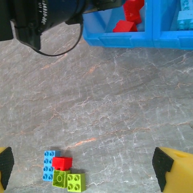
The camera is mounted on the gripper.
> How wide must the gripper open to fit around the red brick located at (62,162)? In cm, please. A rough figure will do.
3 cm
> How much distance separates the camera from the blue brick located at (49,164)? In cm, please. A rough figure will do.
35 cm
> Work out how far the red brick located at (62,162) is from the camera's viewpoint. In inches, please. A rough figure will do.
13 in
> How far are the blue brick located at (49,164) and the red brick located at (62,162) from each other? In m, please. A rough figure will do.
0.05 m
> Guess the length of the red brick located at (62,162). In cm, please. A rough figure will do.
4 cm
